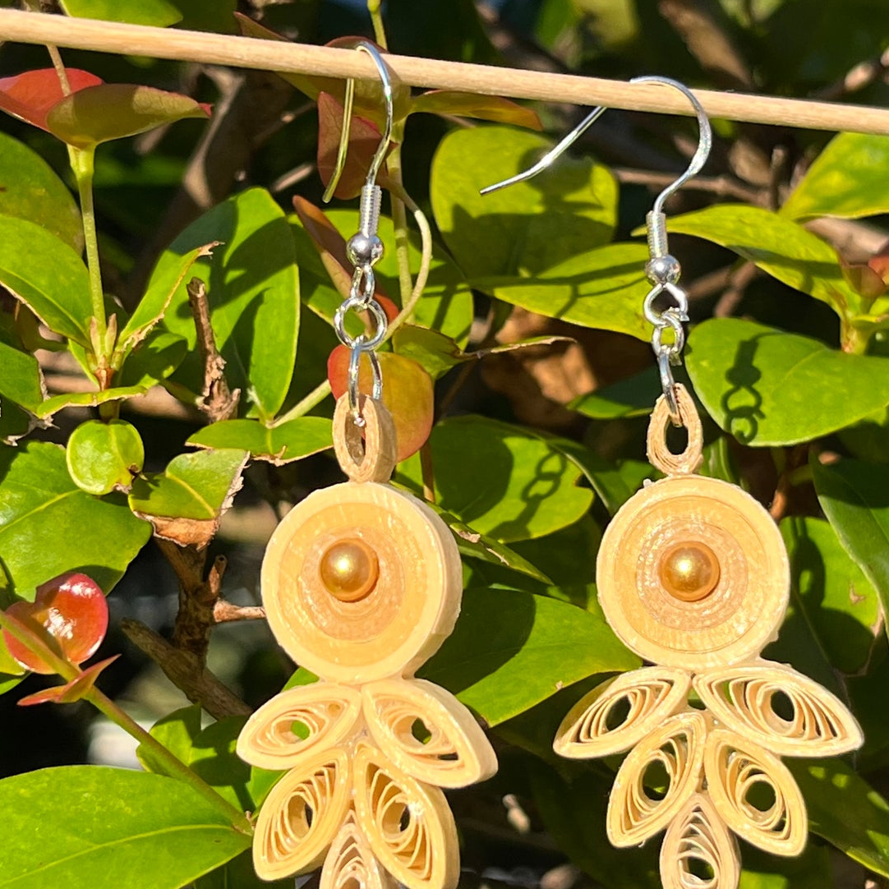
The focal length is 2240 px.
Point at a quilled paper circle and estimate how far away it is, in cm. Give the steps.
Location: (390, 599)
Opposite edges: (283, 645), (442, 522)
Size in pixels = √((442 - 283)² + (645 - 522)²) = 201 px
Real size ≈ 1.6 cm
Depth = focal length · real size / size in pixels = 2240 · 1.6 / 201 = 17.8 cm
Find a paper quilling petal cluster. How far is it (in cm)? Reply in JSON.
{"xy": [703, 686], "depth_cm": 18.9}
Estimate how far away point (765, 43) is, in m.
0.290
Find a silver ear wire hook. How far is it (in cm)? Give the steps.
Location: (368, 255)
Opposite edges: (355, 423), (380, 52)
Size in pixels = √((380 - 355)² + (423 - 52)²) = 372 px
Real size ≈ 3.2 cm
Depth = focal length · real size / size in pixels = 2240 · 3.2 / 372 = 19.3 cm
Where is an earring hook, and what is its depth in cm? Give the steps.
Location: (656, 241)
Opposite edges: (630, 80), (681, 425)
Size in pixels = √((681 - 630)² + (425 - 80)²) = 349 px
Real size ≈ 3.0 cm
Depth = focal length · real size / size in pixels = 2240 · 3.0 / 349 = 19.3 cm
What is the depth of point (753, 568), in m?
0.187
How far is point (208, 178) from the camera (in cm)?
26.5
